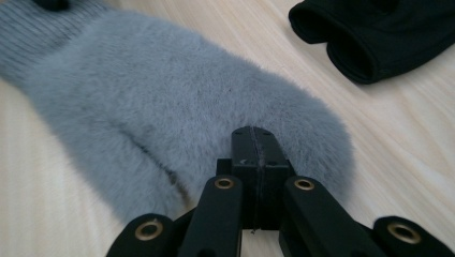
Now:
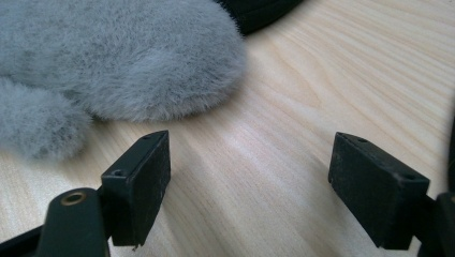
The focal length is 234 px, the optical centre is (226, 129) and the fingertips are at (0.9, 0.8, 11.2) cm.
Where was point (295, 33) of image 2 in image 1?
[427, 87]
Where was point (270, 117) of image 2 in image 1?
[398, 175]
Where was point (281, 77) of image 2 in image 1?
[409, 134]
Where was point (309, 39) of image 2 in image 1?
[442, 95]
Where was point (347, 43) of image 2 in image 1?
out of view
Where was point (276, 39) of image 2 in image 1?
[406, 90]
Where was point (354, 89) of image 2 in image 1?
out of view
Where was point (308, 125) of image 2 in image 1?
[435, 193]
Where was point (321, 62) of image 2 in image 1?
[453, 125]
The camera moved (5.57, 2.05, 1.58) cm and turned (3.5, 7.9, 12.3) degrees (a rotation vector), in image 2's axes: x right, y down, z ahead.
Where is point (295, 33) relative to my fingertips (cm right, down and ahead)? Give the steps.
In image 1: (427, 87)
Lens distortion: small
Without the rotation = (427, 87) rotated by (-3.5, -7.9, -12.3) degrees = (364, 71)
Disparity in x = 364 − 295 = 69 px
Pixels from centre = 364 − 226 = 138 px
Depth = (focal length × move right − pixels from centre × move ahead) / disparity = (234 × 5.57 − 138 × 1.58) / 69 = (1303.38 − 218.04) / 69 = 1085.34 / 69 = 15.7 cm
Right of the camera = (x − centre x) × depth / focal length = (295 − 226) × 15.7 / 234 = 4.6 cm
Down from the camera = (y − centre y) × depth / focal length = (33 − 129) × 15.7 / 234 = -6.4 cm
Offset = (right, down, depth) − fingertips = (4.6, -6.4, 15.7) − (0.9, 0.8, 11.2) = (3.7, -7.2, 4.5) cm
Would the fingertips close on that exact spot? no
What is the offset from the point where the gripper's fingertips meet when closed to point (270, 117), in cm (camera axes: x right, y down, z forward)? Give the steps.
In image 1: (398, 175)
Lens distortion: small
Without the rotation = (398, 175) rotated by (-3.5, -7.9, -12.3) degrees = (361, 154)
Disparity in x = 361 − 270 = 91 px
Pixels from centre = 361 − 226 = 135 px
Depth = (focal length × move right − pixels from centre × move ahead) / disparity = (234 × 5.57 − 135 × 1.58) / 91 = (1303.38 − 213.3) / 91 = 1090.08 / 91 = 12.0 cm
Right of the camera = (x − centre x) × depth / focal length = (270 − 226) × 12.0 / 234 = 2.3 cm
Down from the camera = (y − centre y) × depth / focal length = (117 − 129) × 12.0 / 234 = -0.6 cm
Offset = (right, down, depth) − fingertips = (2.3, -0.6, 12.0) − (0.9, 0.8, 11.2) = (1.4, -1.4, 0.8) cm
Would the fingertips close on that exact spot? maybe
